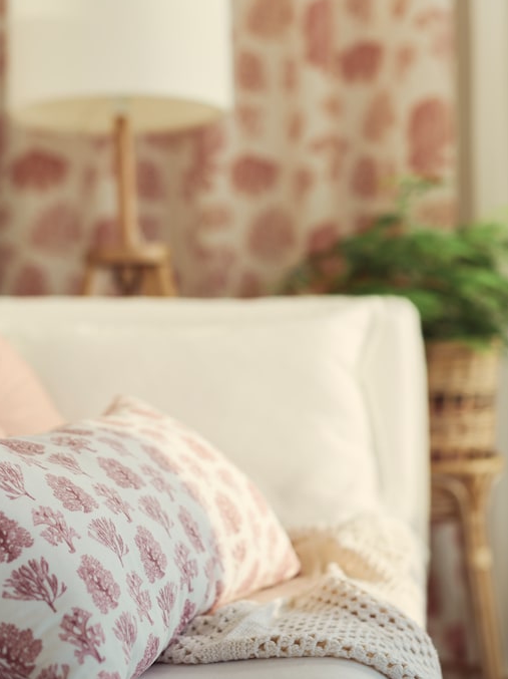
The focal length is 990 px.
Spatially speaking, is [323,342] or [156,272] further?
[156,272]

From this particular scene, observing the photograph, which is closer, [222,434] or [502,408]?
[222,434]

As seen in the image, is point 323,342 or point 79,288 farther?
point 79,288

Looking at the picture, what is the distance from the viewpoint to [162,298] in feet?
5.98

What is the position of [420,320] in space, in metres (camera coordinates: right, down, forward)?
(0.32, -0.04, 1.92)

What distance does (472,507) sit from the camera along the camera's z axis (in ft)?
6.40

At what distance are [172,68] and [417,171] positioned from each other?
0.69 m

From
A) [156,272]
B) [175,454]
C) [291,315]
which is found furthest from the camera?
[156,272]

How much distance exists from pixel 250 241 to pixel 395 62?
53 cm

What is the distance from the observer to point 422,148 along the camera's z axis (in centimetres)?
226

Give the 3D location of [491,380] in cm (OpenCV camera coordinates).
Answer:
(46, 8, 192)

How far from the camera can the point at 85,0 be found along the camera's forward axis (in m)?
1.79

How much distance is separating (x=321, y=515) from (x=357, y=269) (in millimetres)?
789

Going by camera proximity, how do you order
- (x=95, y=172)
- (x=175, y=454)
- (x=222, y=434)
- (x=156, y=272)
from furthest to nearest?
(x=95, y=172) → (x=156, y=272) → (x=222, y=434) → (x=175, y=454)

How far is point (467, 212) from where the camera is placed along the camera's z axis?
7.52 ft

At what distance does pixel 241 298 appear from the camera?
242cm

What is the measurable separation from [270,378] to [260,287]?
98 centimetres

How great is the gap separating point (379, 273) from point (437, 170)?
0.37m

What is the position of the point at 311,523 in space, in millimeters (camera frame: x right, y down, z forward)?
(77, 248, 1344)

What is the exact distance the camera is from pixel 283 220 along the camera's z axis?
242cm

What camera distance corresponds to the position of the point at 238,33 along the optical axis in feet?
7.92

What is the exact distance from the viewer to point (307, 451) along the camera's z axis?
141cm

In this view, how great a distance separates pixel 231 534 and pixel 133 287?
44.0 inches
